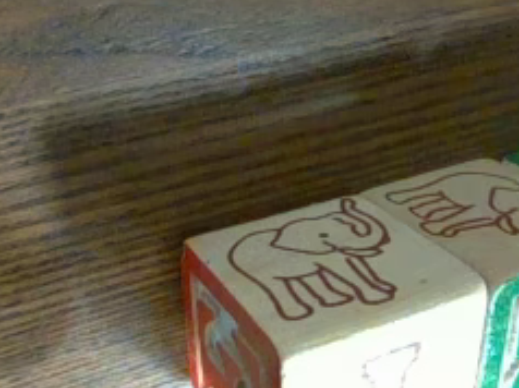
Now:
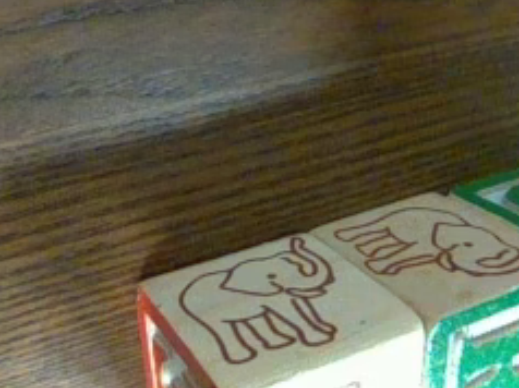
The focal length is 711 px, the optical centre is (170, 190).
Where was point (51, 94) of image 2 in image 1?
[86, 50]
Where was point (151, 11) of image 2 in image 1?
out of view
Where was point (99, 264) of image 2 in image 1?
[131, 232]
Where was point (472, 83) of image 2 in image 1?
out of view
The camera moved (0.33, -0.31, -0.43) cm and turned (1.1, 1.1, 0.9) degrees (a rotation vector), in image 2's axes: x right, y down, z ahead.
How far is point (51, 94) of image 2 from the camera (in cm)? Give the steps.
Match in image 1: (86, 50)
Lens distortion: small
With the camera's turn undone = (86, 50) rotated by (-1.1, -1.1, -0.9) degrees = (70, 65)
Disparity in y = 65 − 94 = -29 px
Pixels from centre = 65 − 190 = -125 px
Depth = (focal length × move down − pixels from centre × move ahead) ÷ disparity = (711 × (-0.31) − (-125) × (-0.43)) ÷ (-29) = (-220.41 − 53.75) ÷ (-29) = -274.16 ÷ (-29) = 9.5 cm
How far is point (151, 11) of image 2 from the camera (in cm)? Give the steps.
Match in image 1: out of view, so can't triangulate
Depth ≈ 9.6 cm
